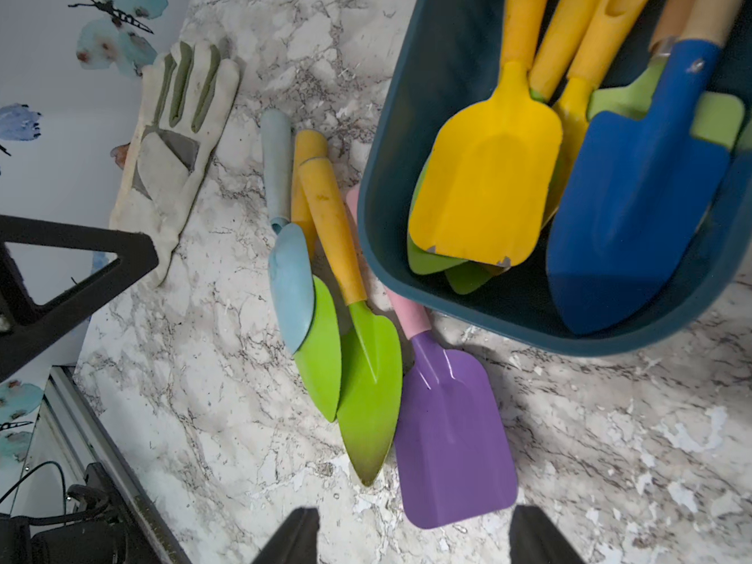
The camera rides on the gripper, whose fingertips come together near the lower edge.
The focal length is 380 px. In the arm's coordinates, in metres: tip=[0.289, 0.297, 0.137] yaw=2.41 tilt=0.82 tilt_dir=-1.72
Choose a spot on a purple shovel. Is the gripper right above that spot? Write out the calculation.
Purple shovel: at (453, 432)
Where the gripper would land: (517, 467)
Error right in the picture: about -0.040 m
Error up in the picture: about 0.013 m
Picture right, in the arm's axes = (cos(yaw), sin(yaw)) = (cos(2.41), sin(2.41)) = (-0.744, 0.668)
Picture up, in the arm's axes = (-sin(yaw), cos(yaw)) = (-0.668, -0.744)
Move = error right * picture right + error up * picture up = -0.040 * (-0.744, 0.668) + 0.013 * (-0.668, -0.744) = (0.021, -0.036) m
Target = tip + move = (0.289, 0.297) + (0.021, -0.036) = (0.310, 0.261) m
Distance to move = sqrt(0.021^2 + (-0.036)^2) = 0.042 m
Lined up (within 0.02 m)? 0.042 >= 0.02, so no
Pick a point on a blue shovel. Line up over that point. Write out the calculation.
Blue shovel: at (635, 214)
Where the gripper would land: (517, 467)
Error right in the picture: about 0.061 m
Error up in the picture: about 0.109 m
Picture right, in the arm's axes = (cos(yaw), sin(yaw)) = (cos(2.41), sin(2.41)) = (-0.744, 0.668)
Picture up, in the arm's axes = (-sin(yaw), cos(yaw)) = (-0.668, -0.744)
Move = error right * picture right + error up * picture up = 0.061 * (-0.744, 0.668) + 0.109 * (-0.668, -0.744) = (-0.118, -0.040) m
Target = tip + move = (0.289, 0.297) + (-0.118, -0.040) = (0.171, 0.257) m
Distance to move = sqrt((-0.118)^2 + (-0.040)^2) = 0.125 m
Lined up to begin with (within 0.02 m)? 0.125 >= 0.02, so no
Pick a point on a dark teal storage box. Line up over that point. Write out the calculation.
Dark teal storage box: at (388, 155)
Where the gripper would land: (517, 467)
Error right in the picture: about -0.050 m
Error up in the picture: about 0.151 m
Picture right, in the arm's axes = (cos(yaw), sin(yaw)) = (cos(2.41), sin(2.41)) = (-0.744, 0.668)
Picture up, in the arm's axes = (-sin(yaw), cos(yaw)) = (-0.668, -0.744)
Move = error right * picture right + error up * picture up = -0.050 * (-0.744, 0.668) + 0.151 * (-0.668, -0.744) = (-0.064, -0.146) m
Target = tip + move = (0.289, 0.297) + (-0.064, -0.146) = (0.225, 0.151) m
Distance to move = sqrt((-0.064)^2 + (-0.146)^2) = 0.159 m
Lined up to begin with (within 0.02 m)? 0.159 >= 0.02, so no
